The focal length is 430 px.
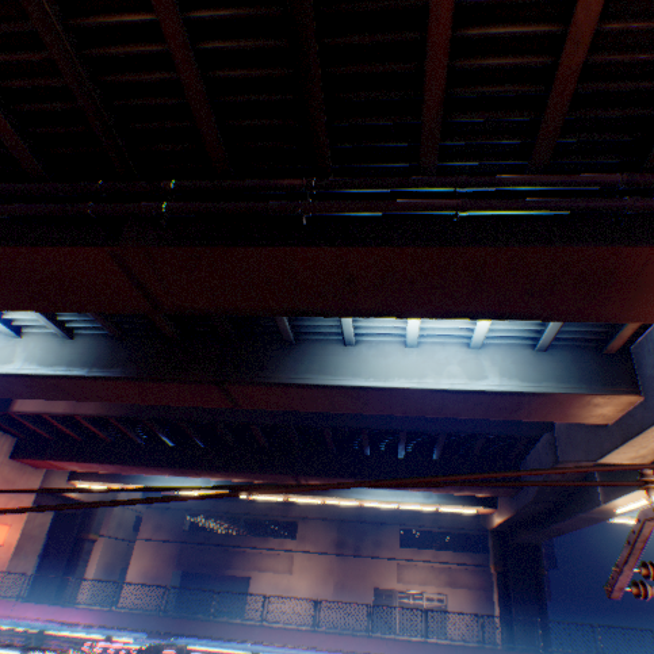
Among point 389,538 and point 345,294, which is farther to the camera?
point 389,538

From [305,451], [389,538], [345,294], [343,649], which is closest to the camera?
[345,294]

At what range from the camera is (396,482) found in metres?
2.77

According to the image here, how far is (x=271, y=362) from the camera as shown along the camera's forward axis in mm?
12528

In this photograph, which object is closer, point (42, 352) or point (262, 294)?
point (262, 294)

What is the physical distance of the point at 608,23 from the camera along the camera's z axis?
19.0 feet

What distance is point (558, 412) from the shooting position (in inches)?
471

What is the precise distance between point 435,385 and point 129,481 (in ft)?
80.8

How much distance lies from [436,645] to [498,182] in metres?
19.4

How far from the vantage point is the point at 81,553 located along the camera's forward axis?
101 ft

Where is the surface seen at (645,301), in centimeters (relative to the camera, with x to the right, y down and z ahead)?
(571, -44, 755)

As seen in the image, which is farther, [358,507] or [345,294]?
[358,507]

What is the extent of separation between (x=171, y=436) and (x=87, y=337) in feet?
35.6

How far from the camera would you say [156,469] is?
76.7 feet

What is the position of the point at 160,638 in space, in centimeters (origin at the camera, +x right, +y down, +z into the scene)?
(-533, 1004, 1334)

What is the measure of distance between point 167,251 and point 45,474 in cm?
2632

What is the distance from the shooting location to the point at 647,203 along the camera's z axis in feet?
21.3

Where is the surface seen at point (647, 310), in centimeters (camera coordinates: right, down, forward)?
(594, -28, 776)

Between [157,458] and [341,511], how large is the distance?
2283 cm

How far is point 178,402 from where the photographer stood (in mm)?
14270

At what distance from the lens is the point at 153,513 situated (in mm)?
42590

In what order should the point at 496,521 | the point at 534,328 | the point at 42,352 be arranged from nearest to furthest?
the point at 534,328 < the point at 42,352 < the point at 496,521

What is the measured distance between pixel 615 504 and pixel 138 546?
41.6m
